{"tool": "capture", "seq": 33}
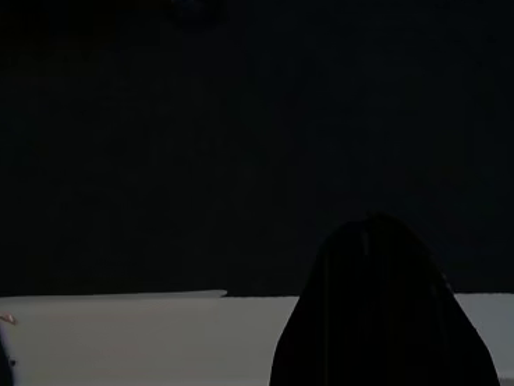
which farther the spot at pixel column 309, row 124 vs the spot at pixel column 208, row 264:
spot at pixel column 208, row 264
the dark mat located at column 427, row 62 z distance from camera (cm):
56.4
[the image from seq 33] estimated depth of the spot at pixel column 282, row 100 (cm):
59.5
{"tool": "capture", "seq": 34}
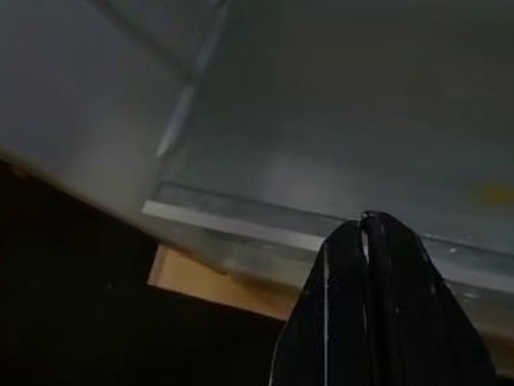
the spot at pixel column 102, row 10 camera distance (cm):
42.9
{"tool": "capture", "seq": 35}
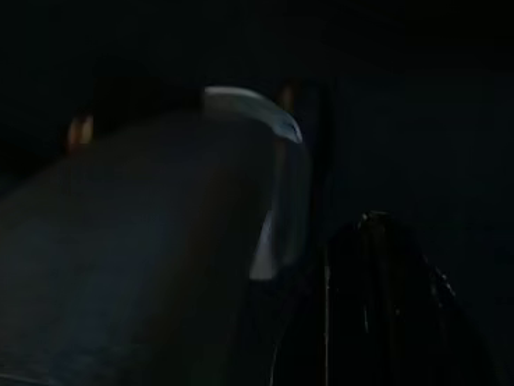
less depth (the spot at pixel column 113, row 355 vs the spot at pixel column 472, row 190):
spot at pixel column 113, row 355
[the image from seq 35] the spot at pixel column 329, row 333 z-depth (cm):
7.7
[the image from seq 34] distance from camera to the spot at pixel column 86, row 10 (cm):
41.6
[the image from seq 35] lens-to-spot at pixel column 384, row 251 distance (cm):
8.7
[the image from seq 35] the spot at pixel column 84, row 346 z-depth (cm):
10.9
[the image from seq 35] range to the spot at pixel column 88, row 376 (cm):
10.5
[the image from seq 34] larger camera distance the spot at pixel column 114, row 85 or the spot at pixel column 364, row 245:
spot at pixel column 114, row 85
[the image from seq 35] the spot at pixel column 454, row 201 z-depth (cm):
63.7
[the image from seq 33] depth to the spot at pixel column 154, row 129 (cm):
62.2
